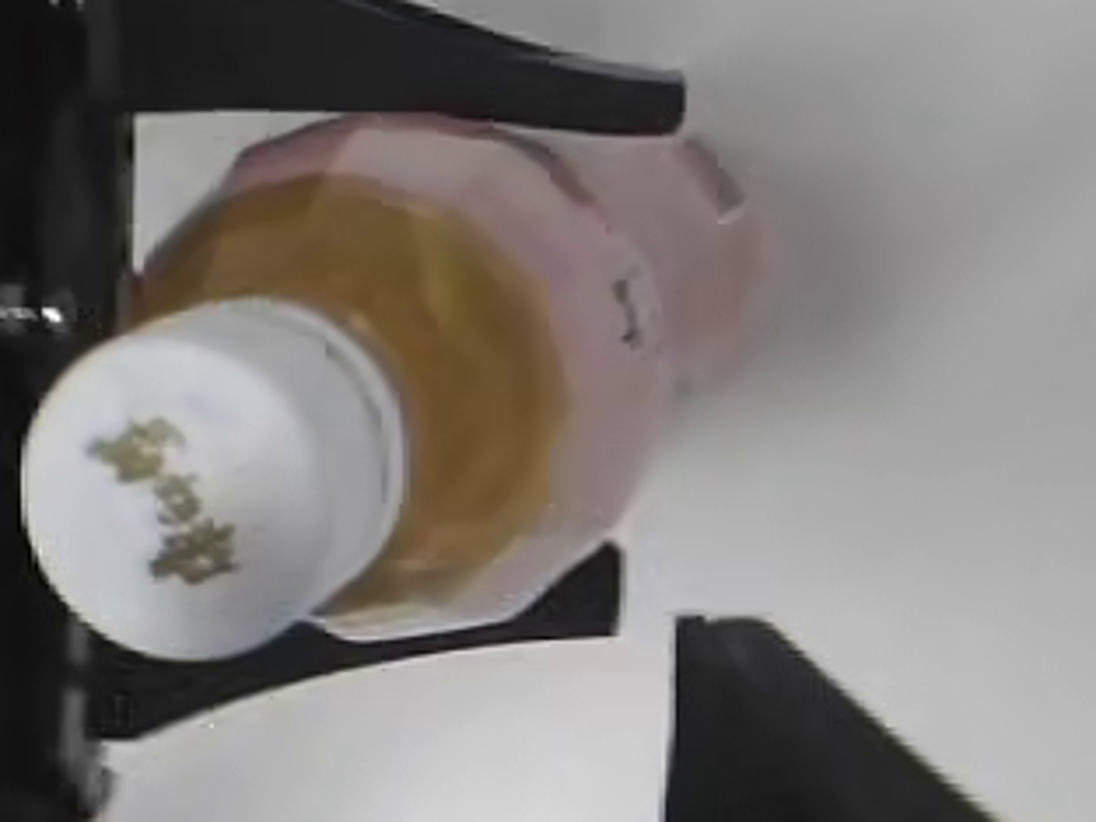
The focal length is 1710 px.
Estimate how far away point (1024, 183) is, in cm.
31.8
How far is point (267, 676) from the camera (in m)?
0.219
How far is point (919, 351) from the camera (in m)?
0.325
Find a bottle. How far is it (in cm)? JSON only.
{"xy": [502, 362], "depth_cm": 16.8}
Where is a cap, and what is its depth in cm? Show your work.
Position in the image: (215, 480)
Edge pixels: (40, 566), (394, 389)
Apparent span = sqrt((394 - 40)^2 + (566 - 389)^2) = 396 px
Physical span ≈ 3.4 cm
Distance from the camera = focal length * physical span / apparent span = 1710 * 3.4 / 396 = 14.7 cm
